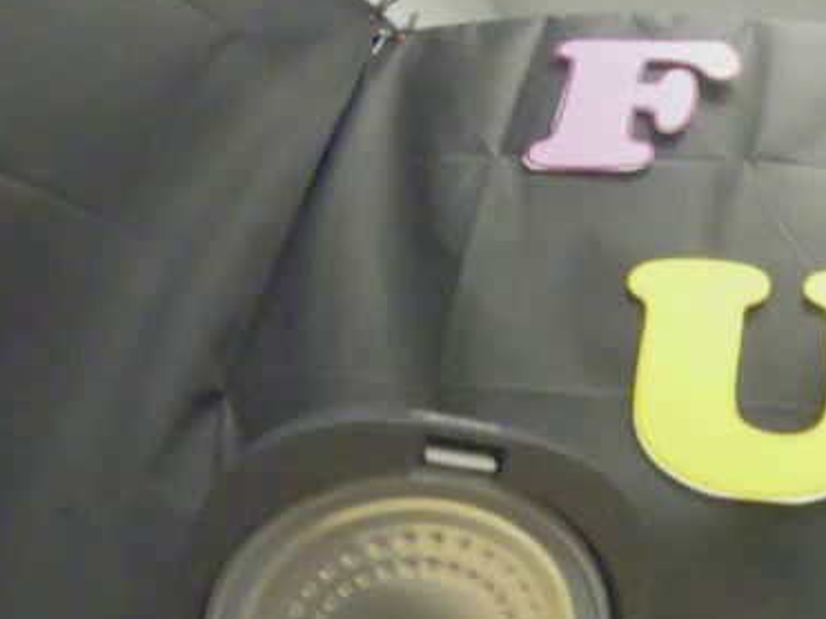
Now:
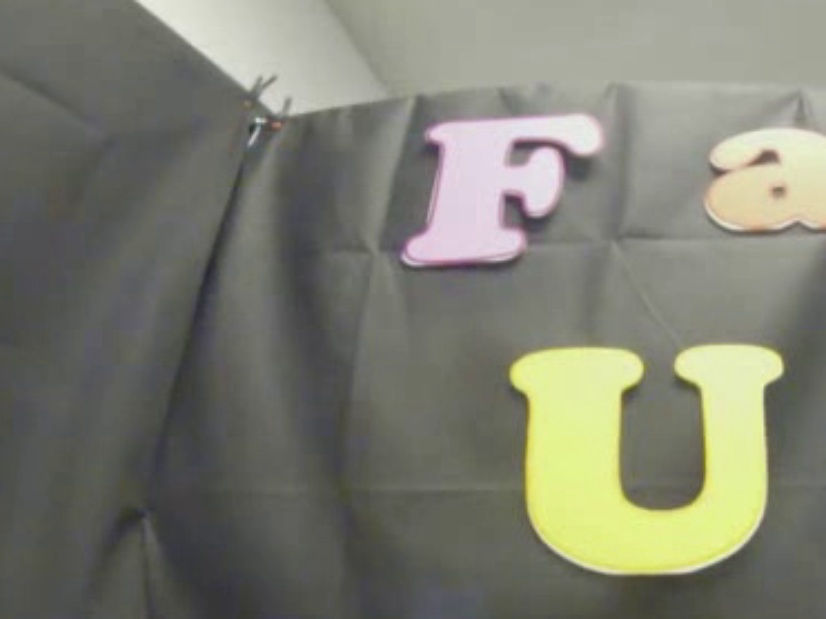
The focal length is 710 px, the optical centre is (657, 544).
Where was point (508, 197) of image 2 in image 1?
[639, 111]
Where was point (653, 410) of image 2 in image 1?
[777, 331]
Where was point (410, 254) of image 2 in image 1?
[532, 158]
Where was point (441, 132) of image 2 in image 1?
[572, 48]
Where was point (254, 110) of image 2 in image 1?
[379, 23]
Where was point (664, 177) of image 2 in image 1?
[801, 108]
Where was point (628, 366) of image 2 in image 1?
[755, 283]
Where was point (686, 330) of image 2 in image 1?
[818, 255]
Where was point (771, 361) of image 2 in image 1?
out of view
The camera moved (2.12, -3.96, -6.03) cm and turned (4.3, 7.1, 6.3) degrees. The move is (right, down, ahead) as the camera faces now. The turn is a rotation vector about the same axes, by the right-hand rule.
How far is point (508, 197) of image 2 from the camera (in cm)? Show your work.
Same point in image 1: (639, 111)
Lens distortion: too large to triangulate
Estimated depth ≈ 92.4 cm
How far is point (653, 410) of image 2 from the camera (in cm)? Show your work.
Same point in image 1: (777, 331)
Lens distortion: too large to triangulate
Estimated depth ≈ 89.9 cm
